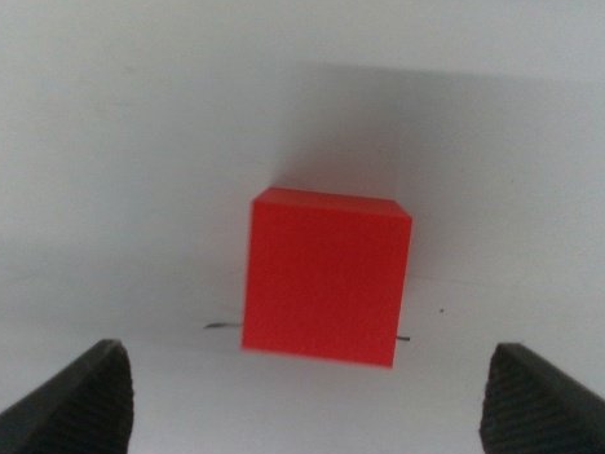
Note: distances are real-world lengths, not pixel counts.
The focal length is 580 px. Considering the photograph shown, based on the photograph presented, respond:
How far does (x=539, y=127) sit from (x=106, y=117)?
16.2cm

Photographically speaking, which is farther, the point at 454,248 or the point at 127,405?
the point at 454,248

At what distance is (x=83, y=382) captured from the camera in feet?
0.311

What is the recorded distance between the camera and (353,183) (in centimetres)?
22.3

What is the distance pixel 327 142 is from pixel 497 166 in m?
0.062

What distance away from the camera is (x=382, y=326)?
0.174 metres

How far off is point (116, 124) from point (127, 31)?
35 mm

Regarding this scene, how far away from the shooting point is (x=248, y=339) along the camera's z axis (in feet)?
0.586

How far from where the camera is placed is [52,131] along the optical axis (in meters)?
0.226

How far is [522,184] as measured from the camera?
220 millimetres

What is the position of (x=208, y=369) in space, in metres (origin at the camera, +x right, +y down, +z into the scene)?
(-0.038, 0.058, 0.236)

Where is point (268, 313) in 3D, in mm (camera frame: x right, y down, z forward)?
(-10, 26, 176)

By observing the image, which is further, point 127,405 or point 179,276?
point 179,276

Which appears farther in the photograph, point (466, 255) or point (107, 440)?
point (466, 255)

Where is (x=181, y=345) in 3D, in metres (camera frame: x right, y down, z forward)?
(-0.049, 0.049, 0.235)

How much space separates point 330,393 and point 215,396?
4.7 cm

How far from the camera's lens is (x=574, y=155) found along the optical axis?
0.715 feet

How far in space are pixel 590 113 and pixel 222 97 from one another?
13.2 cm

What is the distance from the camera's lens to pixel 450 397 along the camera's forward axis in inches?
9.17

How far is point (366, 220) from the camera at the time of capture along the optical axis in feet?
0.553

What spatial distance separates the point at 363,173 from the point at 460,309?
0.064m
